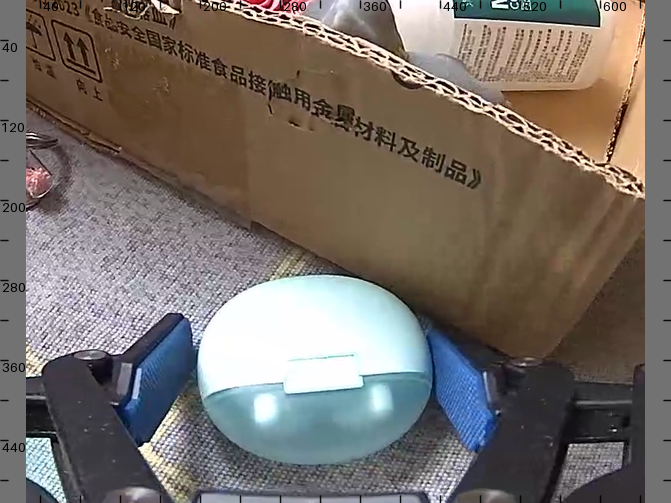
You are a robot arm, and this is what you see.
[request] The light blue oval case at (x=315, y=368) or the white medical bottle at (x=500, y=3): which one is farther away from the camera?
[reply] the white medical bottle
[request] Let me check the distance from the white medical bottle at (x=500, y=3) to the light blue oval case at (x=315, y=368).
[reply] ~0.126m
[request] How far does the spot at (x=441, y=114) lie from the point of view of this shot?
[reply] ~0.115m
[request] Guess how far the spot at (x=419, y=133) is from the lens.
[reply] ~0.122m
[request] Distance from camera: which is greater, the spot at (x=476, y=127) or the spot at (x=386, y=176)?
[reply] the spot at (x=386, y=176)
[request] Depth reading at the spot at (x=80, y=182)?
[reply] ~0.194m
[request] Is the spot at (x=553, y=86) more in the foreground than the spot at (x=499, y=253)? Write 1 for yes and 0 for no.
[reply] 0
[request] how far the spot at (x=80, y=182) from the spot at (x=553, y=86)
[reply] ~0.171m
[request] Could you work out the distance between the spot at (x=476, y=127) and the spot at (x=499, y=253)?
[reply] ~0.035m
